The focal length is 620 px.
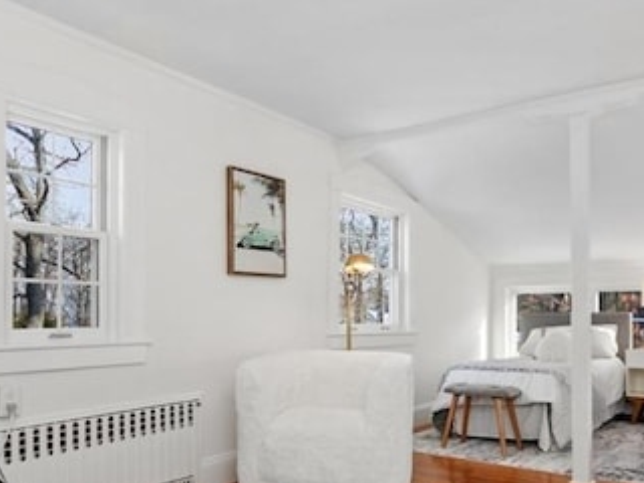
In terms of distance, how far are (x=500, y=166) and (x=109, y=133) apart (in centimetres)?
305

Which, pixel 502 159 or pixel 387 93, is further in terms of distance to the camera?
pixel 502 159

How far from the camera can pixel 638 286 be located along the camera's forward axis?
6.10m

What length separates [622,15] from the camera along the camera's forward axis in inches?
112

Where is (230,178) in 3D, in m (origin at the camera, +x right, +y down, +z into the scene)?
(-0.56, -0.38, 3.93)

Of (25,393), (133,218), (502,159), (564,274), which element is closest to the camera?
(25,393)

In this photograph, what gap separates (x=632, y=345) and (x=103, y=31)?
5.51 metres

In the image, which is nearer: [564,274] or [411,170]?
[411,170]

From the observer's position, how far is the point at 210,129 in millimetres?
3868

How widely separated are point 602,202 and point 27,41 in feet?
14.4

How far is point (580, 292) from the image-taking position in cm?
369

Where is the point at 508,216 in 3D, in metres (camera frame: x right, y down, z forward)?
(1.79, -0.23, 5.85)

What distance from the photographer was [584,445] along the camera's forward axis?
354cm

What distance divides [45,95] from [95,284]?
3.11 feet

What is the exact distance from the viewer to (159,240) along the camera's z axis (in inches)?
138

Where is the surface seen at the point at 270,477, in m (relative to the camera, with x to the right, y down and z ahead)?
(-0.27, 1.24, 3.15)

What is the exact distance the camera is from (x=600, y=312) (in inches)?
250

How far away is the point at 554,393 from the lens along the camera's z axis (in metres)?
4.45

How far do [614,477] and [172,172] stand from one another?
130 inches

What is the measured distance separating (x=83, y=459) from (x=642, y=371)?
495 centimetres

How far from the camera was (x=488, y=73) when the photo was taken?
3.57 metres

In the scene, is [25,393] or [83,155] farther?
[83,155]

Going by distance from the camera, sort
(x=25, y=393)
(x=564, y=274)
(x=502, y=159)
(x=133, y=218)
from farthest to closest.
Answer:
(x=564, y=274) → (x=502, y=159) → (x=133, y=218) → (x=25, y=393)
